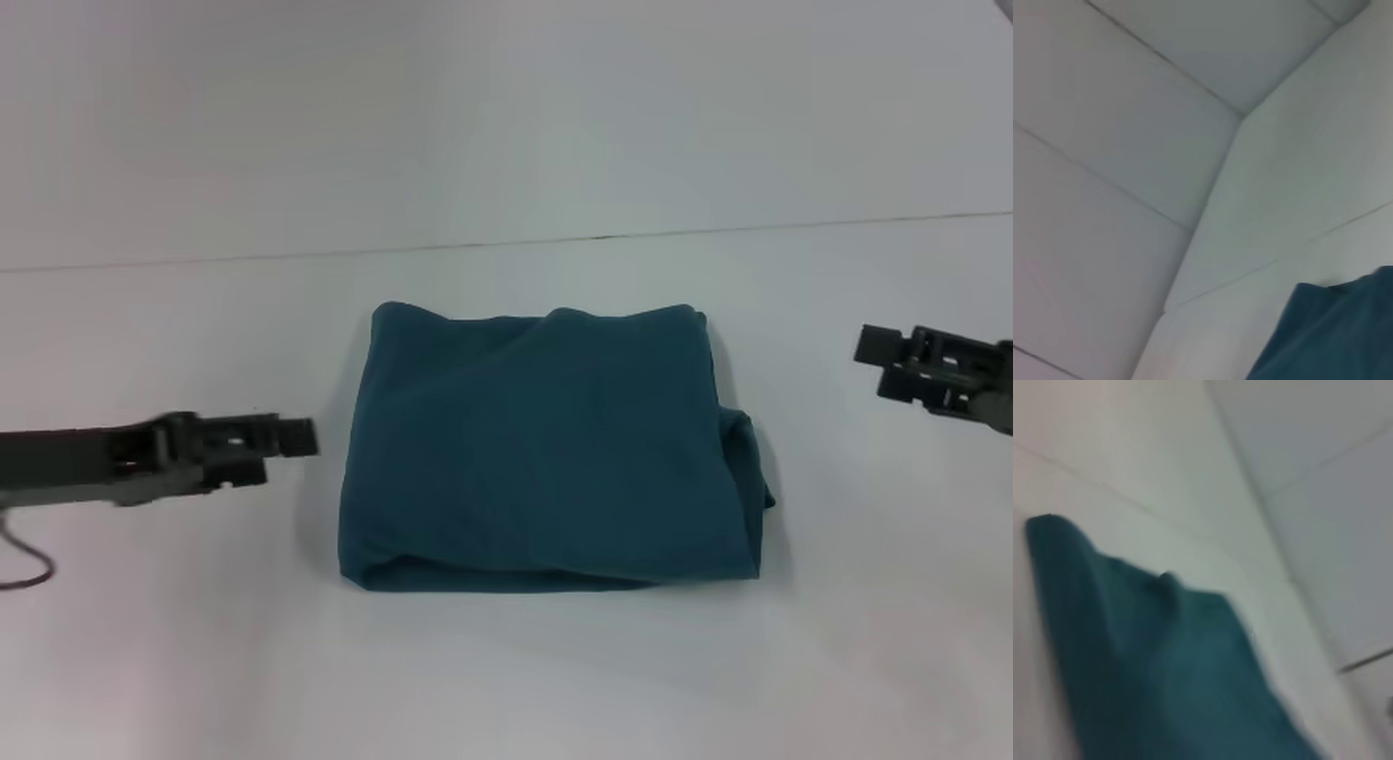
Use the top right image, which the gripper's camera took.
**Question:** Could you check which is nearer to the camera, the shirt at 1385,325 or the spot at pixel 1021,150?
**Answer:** That would be the shirt at 1385,325.

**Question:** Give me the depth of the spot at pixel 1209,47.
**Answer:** 1.161 m, roughly.

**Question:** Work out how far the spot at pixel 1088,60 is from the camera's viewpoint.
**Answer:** Roughly 1.146 m.

